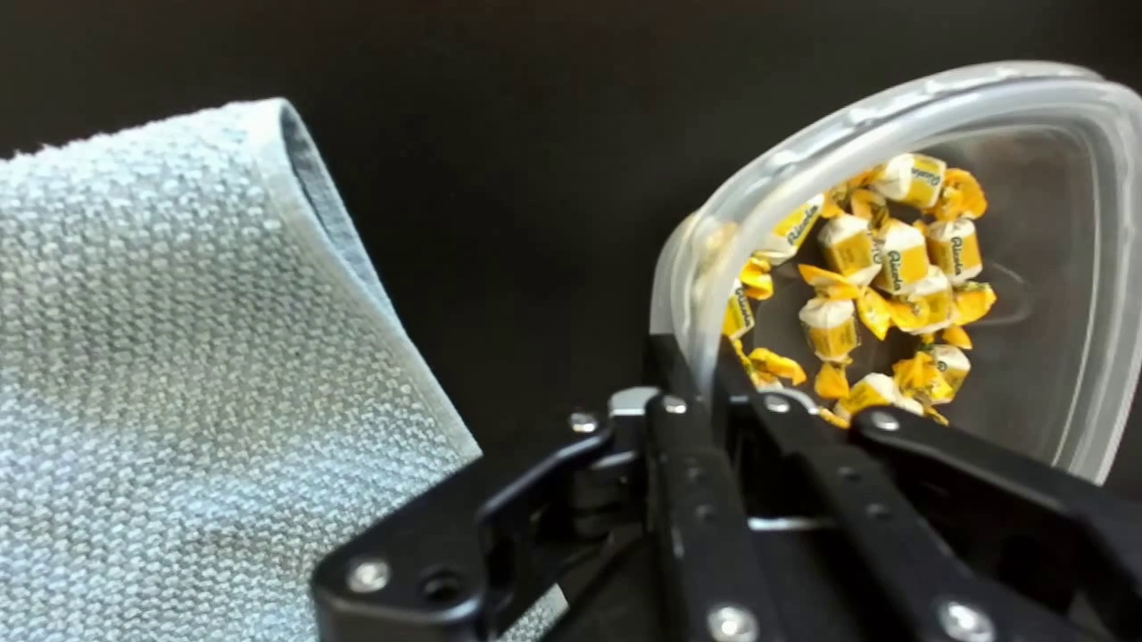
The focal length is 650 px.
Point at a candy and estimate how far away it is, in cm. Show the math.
Location: (902, 258)
Edge pixels: (901, 289), (907, 225)
Span in pixels = √((907 − 901)² + (289 − 225)²) = 64 px
Physical span ≈ 2.0 cm
Depth = focal length × physical span ÷ span in pixels = 650 × 2.0 ÷ 64 = 20.3 cm
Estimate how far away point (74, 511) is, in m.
0.18
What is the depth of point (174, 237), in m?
0.15
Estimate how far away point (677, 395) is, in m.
0.13
